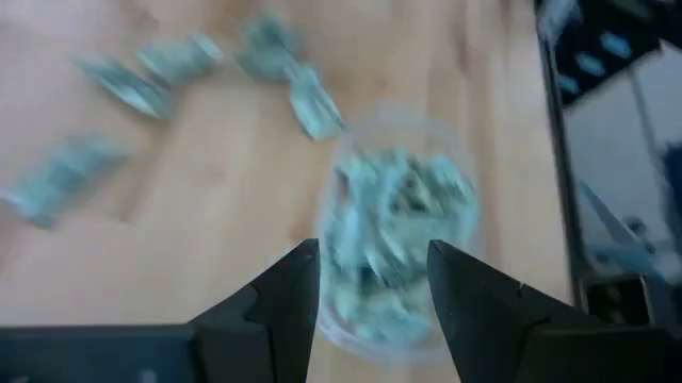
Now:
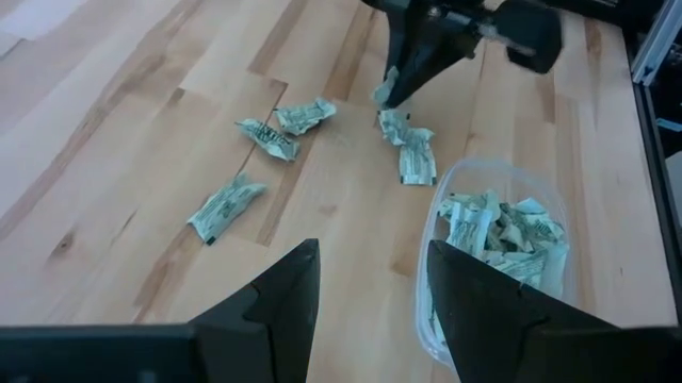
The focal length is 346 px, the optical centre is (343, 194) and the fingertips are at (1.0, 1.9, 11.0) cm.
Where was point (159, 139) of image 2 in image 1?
out of view
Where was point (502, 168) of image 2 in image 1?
[413, 122]
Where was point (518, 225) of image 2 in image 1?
[428, 185]
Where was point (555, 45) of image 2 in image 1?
out of view
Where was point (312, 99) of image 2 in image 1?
[188, 33]
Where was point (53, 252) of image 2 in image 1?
out of view
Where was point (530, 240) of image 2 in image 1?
[439, 202]
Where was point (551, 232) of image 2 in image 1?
[461, 193]
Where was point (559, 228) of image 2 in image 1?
[469, 188]
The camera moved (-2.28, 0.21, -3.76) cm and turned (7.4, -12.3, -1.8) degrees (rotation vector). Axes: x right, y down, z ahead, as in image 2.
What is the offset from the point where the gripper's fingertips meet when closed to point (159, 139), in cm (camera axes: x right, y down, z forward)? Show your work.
Match in image 1: out of view, so can't triangulate
Estimated depth: about 27.5 cm
Right of the camera: about -14.8 cm
Down from the camera: about -4.4 cm
From the fingertips = (right, down, depth) - fingertips = (-14.8, -4.4, 27.5) - (1.0, 1.9, 11.0) = (-15.8, -6.3, 16.5) cm
Between the fingers? no
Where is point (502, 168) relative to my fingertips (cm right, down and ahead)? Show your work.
Match in image 1: (413, 122)
Lens distortion: small
Without the rotation = (413, 122) rotated by (-7.4, 12.3, 1.8) degrees = (495, 168)
Shift in x = 495 - 502 = -7 px, too small to triangulate
Estimated depth: about 31.3 cm
Right of the camera = (x - centre x) * depth / focal length = (502 - 343) * 31.3 / 346 = 14.4 cm
Down from the camera = (y - centre y) * depth / focal length = (168 - 194) * 31.3 / 346 = -2.4 cm
From the fingertips = (right, down, depth) - fingertips = (14.4, -2.4, 31.3) - (1.0, 1.9, 11.0) = (13.4, -4.3, 20.3) cm
Between the fingers? no
